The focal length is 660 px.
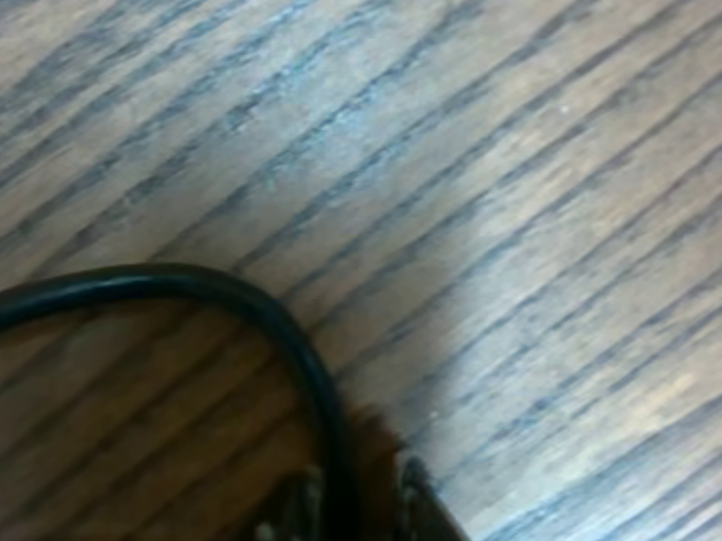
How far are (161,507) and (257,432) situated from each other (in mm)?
17

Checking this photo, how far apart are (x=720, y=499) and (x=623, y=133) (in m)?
0.060

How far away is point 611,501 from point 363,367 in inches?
1.76

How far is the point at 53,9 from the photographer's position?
3.60 inches

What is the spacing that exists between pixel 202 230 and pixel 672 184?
71mm

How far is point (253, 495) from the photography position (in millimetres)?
96

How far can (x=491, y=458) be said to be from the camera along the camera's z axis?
10.0cm

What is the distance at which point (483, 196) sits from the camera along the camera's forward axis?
0.099 metres

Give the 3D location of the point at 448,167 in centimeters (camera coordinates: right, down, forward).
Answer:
(1.3, -1.5, 9.8)

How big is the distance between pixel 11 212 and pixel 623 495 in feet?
0.329

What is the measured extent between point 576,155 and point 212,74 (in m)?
0.055

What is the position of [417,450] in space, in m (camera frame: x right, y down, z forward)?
(0.008, 0.027, 0.099)

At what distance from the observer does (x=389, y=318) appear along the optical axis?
3.85 inches

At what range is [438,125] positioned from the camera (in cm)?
9.8

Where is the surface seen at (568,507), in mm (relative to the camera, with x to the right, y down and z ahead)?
(32, 37, 102)

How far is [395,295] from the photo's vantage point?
0.098 metres

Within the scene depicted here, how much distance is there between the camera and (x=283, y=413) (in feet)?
0.316

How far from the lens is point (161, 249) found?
0.094 m
